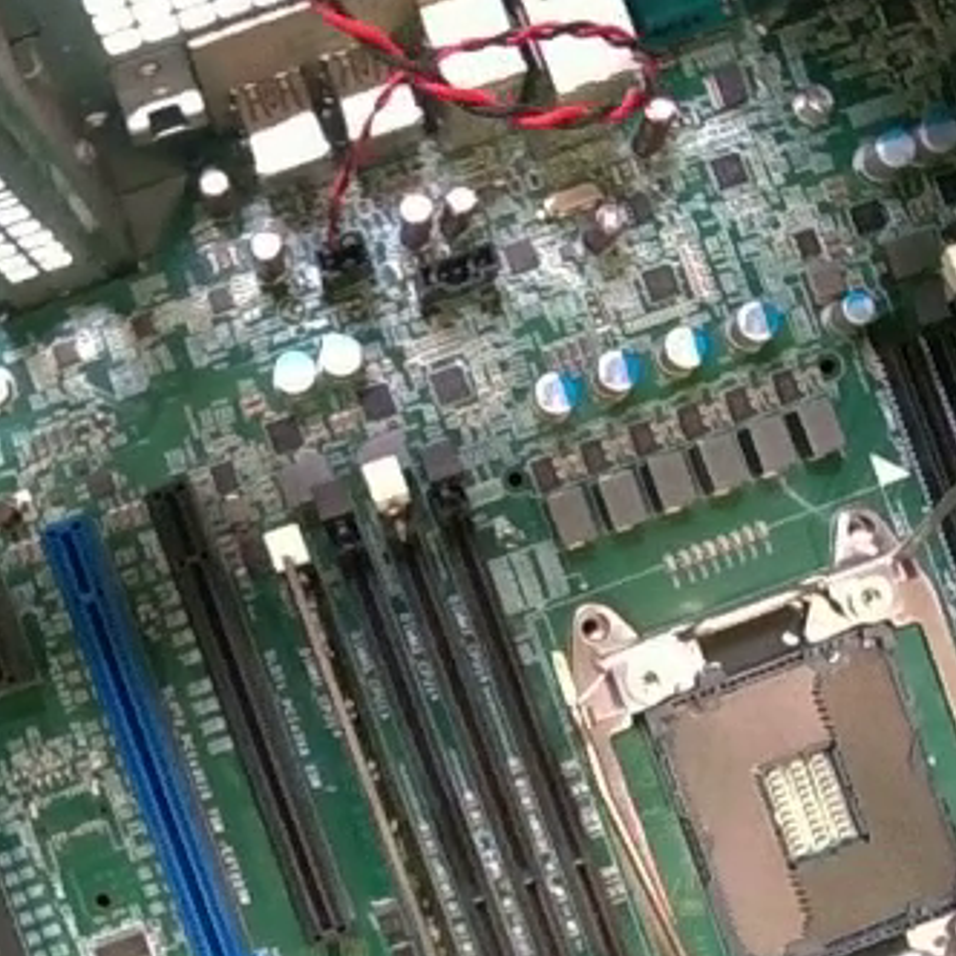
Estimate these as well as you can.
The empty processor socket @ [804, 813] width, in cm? It's about 4.9 cm across.
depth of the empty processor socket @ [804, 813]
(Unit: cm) I'd say 22.3 cm.
